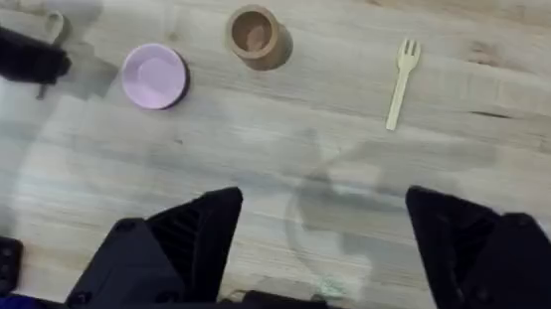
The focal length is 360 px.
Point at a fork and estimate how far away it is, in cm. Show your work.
Position in the image: (409, 54)
Edge pixels: (390, 130), (412, 40)
Size in the image = √((412 - 390)² + (130 - 40)²) = 93 px
Real size ≈ 11.2 cm
Distance from the camera = focal length × real size / size in the image = 360 × 11.2 / 93 = 43.4 cm
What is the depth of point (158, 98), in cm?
44.8
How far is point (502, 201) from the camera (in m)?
0.45
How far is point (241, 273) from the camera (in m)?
0.47
